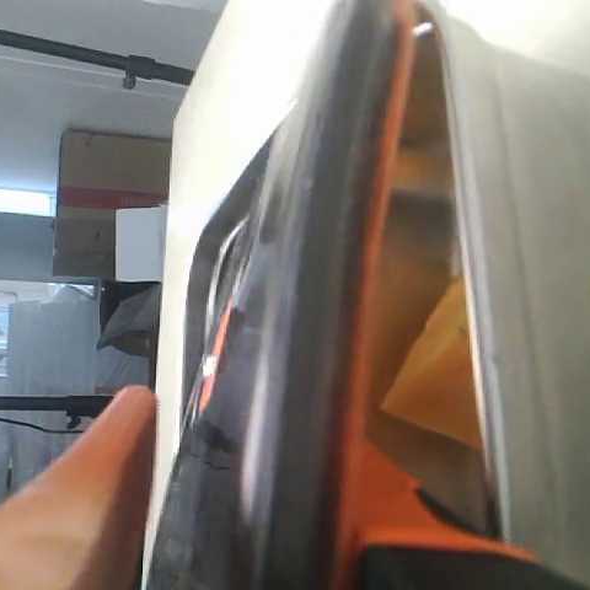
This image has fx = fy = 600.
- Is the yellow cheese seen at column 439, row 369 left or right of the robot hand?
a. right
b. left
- a. right
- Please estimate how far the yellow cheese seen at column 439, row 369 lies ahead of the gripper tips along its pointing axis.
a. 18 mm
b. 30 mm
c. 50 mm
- a. 18 mm
